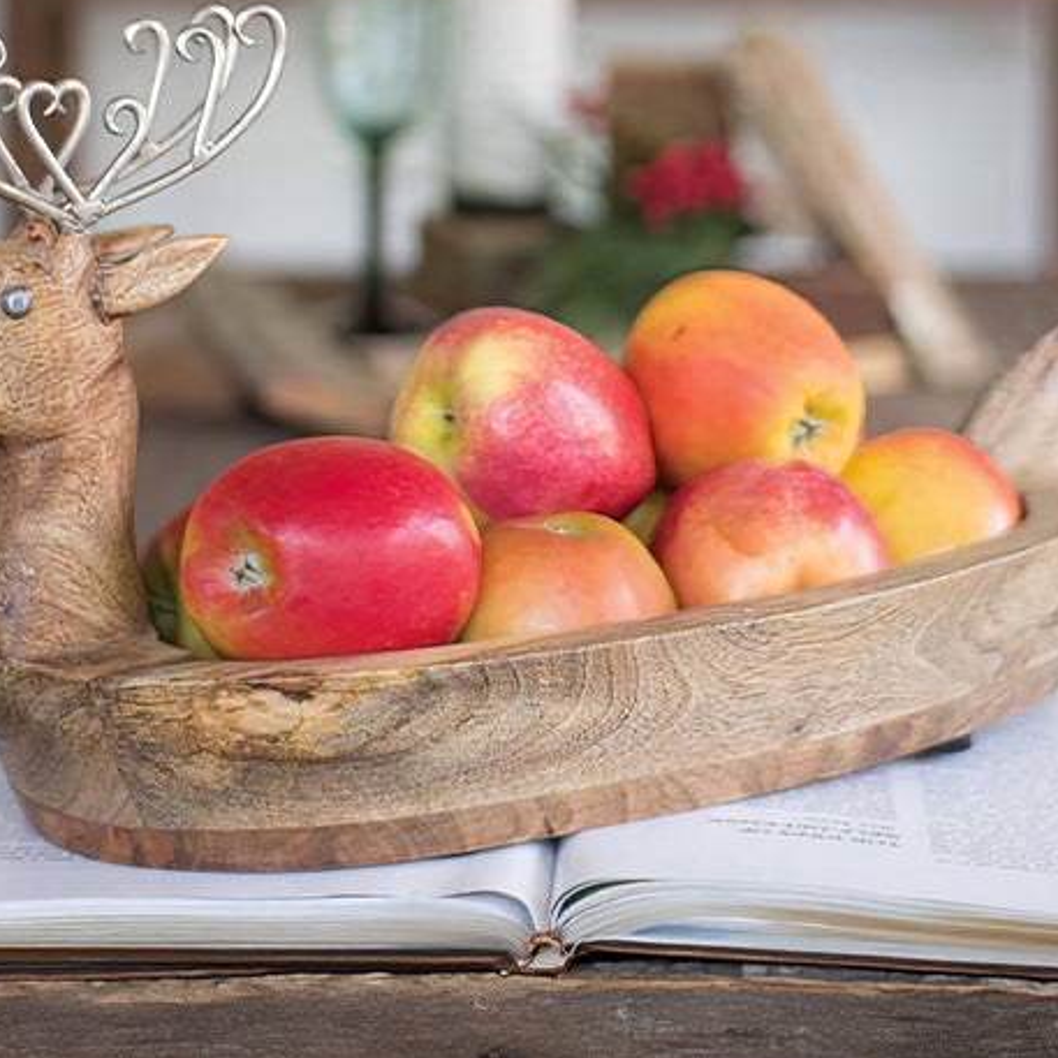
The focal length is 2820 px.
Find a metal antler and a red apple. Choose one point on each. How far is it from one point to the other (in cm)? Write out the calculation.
Metal antler: at (52, 103), depth ≈ 91.0 cm
Red apple: at (329, 552), depth ≈ 92.0 cm
Gap across the image ≈ 17.1 cm
Depth gap = 92.0 - 91.0 = 1.0 cm
Total distance = sqrt(gap across the image^2 + depth gap^2) = sqrt(17.1^2 + 1.0^2) = 17.1 cm
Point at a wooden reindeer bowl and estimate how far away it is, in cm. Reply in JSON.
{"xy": [429, 707], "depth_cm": 91.3}
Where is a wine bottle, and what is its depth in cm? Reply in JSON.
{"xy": [508, 26], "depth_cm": 168.3}
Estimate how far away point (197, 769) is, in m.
0.91
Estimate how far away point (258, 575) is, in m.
0.92
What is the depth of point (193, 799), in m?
0.92
